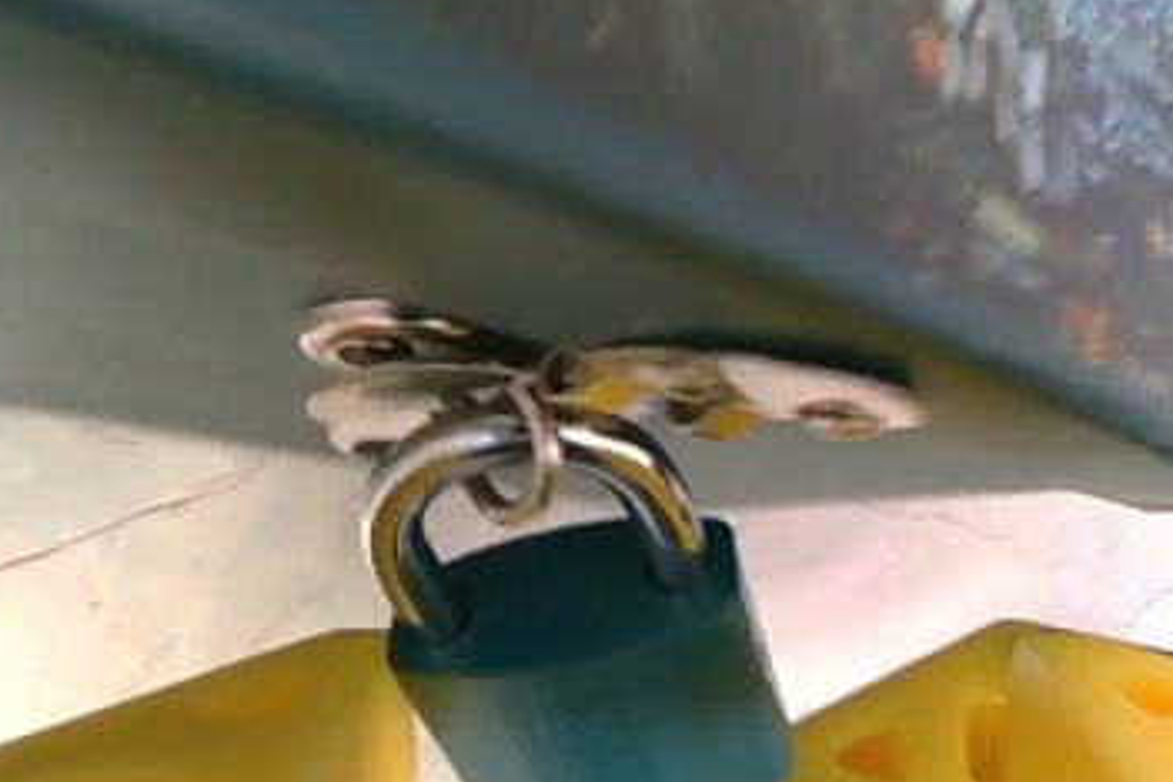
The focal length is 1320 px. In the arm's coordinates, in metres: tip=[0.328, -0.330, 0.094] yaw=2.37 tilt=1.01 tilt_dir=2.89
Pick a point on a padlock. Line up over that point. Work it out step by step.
Padlock: pixel (589, 686)
Where the gripper would land: (710, 701)
Offset right in the image ~ -0.011 m
Offset up in the image ~ 0.004 m
Image right, in the arm's axes = (cos(yaw), sin(yaw)) = (cos(2.37), sin(2.37)) = (-0.717, 0.697)
Image up, in the arm's axes = (-sin(yaw), cos(yaw)) = (-0.697, -0.717)
Move = offset right * image right + offset up * image up = -0.011 * (-0.717, 0.697) + 0.004 * (-0.697, -0.717) = (0.005, -0.011) m
New position = tip + move = (0.328, -0.330) + (0.005, -0.011) = (0.333, -0.341) m
Distance to move = sqrt(0.005**2 + (-0.011)**2) = 0.012 m
Lined up to begin with (within 0.02 m)? 0.012 < 0.02, so yes
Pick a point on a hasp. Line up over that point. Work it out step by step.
Hasp: pixel (616, 385)
Where the gripper would land: (710, 701)
Offset right in the image ~ -0.017 m
Offset up in the image ~ 0.026 m
Image right, in the arm's axes = (cos(yaw), sin(yaw)) = (cos(2.37), sin(2.37)) = (-0.717, 0.697)
Image up, in the arm's axes = (-sin(yaw), cos(yaw)) = (-0.697, -0.717)
Move = offset right * image right + offset up * image up = -0.017 * (-0.717, 0.697) + 0.026 * (-0.697, -0.717) = (-0.006, -0.030) m
New position = tip + move = (0.328, -0.330) + (-0.006, -0.030) = (0.322, -0.360) m
Distance to move = sqrt((-0.006)**2 + (-0.030)**2) = 0.031 m
Lined up to begin with (within 0.02 m)? 0.031 >= 0.02, so no
